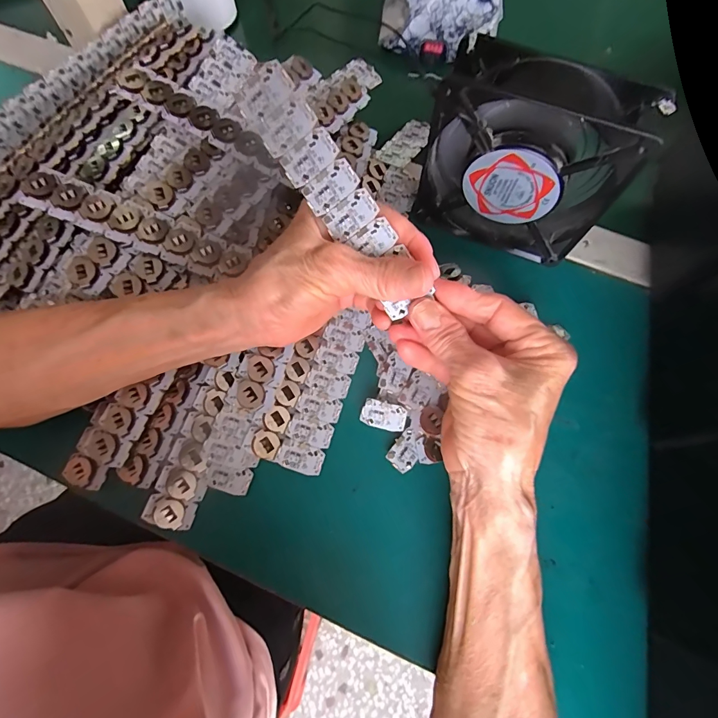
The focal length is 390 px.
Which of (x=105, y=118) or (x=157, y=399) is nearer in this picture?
(x=157, y=399)

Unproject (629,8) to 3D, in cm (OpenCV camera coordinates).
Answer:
(30.7, -39.9, 44.1)

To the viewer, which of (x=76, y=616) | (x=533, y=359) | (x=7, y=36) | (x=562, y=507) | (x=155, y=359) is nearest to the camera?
(x=533, y=359)

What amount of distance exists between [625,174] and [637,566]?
0.234 m

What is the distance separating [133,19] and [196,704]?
20.85 inches

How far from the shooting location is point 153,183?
0.273 metres

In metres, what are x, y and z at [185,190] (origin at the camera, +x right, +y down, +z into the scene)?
(-0.123, -0.119, 0.274)

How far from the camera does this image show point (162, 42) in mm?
307

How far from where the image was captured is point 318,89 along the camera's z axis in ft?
1.066

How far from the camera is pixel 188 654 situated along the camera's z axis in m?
0.314

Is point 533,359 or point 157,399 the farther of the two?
point 157,399

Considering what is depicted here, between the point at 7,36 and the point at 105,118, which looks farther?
the point at 7,36

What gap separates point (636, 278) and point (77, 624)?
1.644 feet

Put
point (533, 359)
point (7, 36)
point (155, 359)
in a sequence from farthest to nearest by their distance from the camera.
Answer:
point (7, 36)
point (155, 359)
point (533, 359)

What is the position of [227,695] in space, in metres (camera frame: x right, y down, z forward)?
(-0.107, 0.272, 0.313)

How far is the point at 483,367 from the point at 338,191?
0.122 m

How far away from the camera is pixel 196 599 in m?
0.352

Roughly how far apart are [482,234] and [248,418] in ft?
0.759

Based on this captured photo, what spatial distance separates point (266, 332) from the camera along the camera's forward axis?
0.731ft

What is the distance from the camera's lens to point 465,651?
0.199 meters

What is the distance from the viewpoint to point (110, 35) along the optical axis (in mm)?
305

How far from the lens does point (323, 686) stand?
2.773 feet

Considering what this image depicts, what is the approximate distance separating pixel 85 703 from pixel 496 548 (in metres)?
0.284
